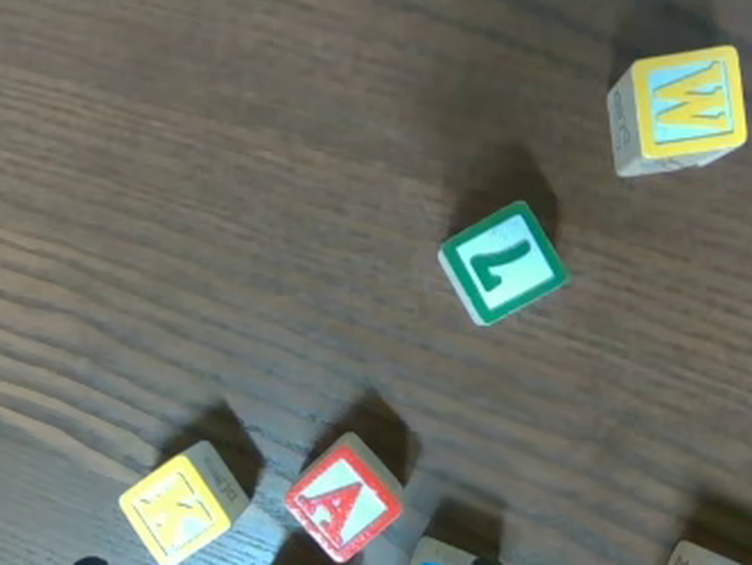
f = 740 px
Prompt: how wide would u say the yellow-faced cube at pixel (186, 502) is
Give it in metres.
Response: Approximately 0.038 metres.

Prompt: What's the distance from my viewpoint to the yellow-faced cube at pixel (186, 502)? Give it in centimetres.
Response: 24.9 centimetres from the camera.

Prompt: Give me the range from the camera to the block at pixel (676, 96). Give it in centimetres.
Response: The depth is 21.9 centimetres.

